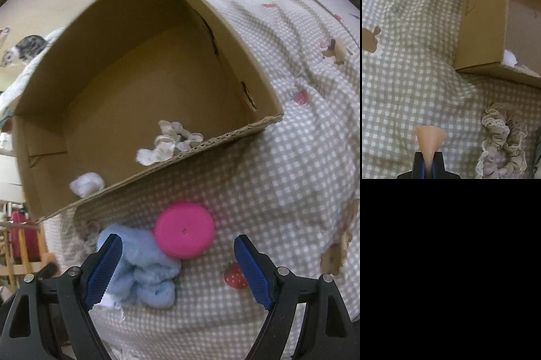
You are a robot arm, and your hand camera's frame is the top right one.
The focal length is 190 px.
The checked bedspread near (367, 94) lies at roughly 0.164 metres from the camera.
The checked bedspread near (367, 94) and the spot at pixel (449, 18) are 0.133 metres apart.
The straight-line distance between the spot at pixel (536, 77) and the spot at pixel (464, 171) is 0.103 metres.
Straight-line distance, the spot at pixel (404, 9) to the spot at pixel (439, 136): 0.163 metres.
